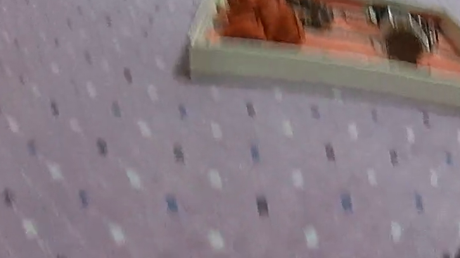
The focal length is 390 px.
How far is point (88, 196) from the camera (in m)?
0.226
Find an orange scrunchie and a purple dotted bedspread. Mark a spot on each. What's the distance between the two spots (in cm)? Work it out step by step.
Orange scrunchie: pixel (256, 11), depth ≈ 37.8 cm
Purple dotted bedspread: pixel (23, 131), depth ≈ 26.7 cm
Offset across the image ≈ 22.4 cm
Depth offset = 37.8 − 26.7 = 11.1 cm
Straight-line distance = √(offset across the image² + depth offset²) = √(22.4² + 11.1²) = 25.0 cm
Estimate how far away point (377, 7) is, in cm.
49.9
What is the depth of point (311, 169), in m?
0.262
